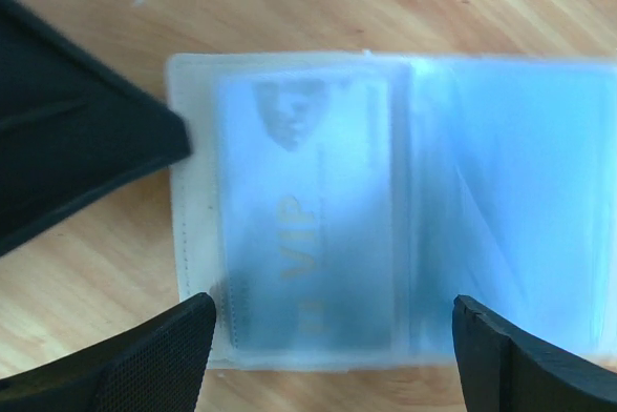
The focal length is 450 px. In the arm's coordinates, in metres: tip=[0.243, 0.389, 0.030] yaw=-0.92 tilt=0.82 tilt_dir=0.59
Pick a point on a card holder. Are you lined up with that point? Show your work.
Card holder: pixel (397, 181)
Going straight down, the gripper lands at: (333, 306)
Offset right in the image: about 0.022 m
Offset up in the image: about 0.041 m
Image right, in the arm's axes = (cos(yaw), sin(yaw)) = (cos(-0.92), sin(-0.92)) = (0.606, -0.796)
Image up, in the arm's axes = (-sin(yaw), cos(yaw)) = (0.796, 0.606)
Move = offset right * image right + offset up * image up = 0.022 * (0.606, -0.796) + 0.041 * (0.796, 0.606) = (0.046, 0.007) m
Target = tip + move = (0.243, 0.389) + (0.046, 0.007) = (0.289, 0.396) m
Distance to move = sqrt(0.046^2 + 0.007^2) = 0.047 m
Lined up (within 0.02 m)? 0.047 >= 0.02, so no
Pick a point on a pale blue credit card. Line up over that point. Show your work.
Pale blue credit card: pixel (301, 118)
Going straight down, the gripper lands at: (333, 306)
Offset right in the image: about -0.010 m
Offset up in the image: about 0.061 m
Image right, in the arm's axes = (cos(yaw), sin(yaw)) = (cos(-0.92), sin(-0.92)) = (0.606, -0.796)
Image up, in the arm's axes = (-sin(yaw), cos(yaw)) = (0.796, 0.606)
Move = offset right * image right + offset up * image up = -0.010 * (0.606, -0.796) + 0.061 * (0.796, 0.606) = (0.042, 0.045) m
Target = tip + move = (0.243, 0.389) + (0.042, 0.045) = (0.285, 0.434) m
Distance to move = sqrt(0.042^2 + 0.045^2) = 0.062 m
Lined up before the move (within 0.02 m)? 0.062 >= 0.02, so no
